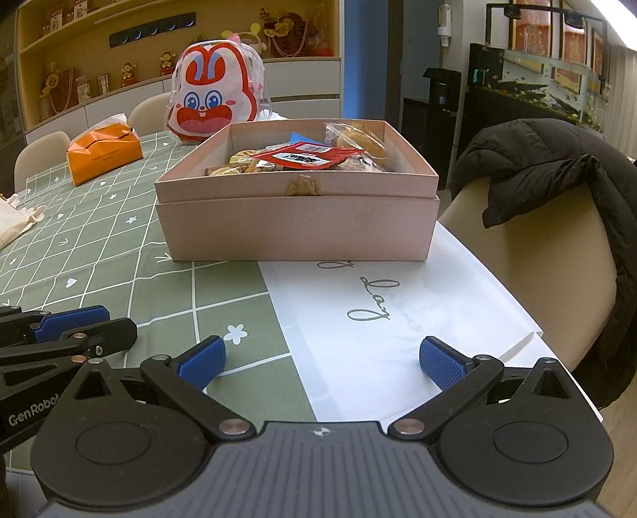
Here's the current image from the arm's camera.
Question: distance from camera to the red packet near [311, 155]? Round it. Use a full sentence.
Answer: The estimated depth of the red packet near [311, 155] from the camera is 24 centimetres.

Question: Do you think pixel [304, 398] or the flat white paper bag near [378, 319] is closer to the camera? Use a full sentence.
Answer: Between pixel [304, 398] and the flat white paper bag near [378, 319], the one closer to the camera is pixel [304, 398].

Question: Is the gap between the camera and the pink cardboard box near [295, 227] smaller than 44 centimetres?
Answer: yes

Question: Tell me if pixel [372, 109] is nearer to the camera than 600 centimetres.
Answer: yes

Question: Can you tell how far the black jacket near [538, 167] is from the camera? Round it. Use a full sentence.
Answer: The black jacket near [538, 167] has a depth from the camera of 37 centimetres.

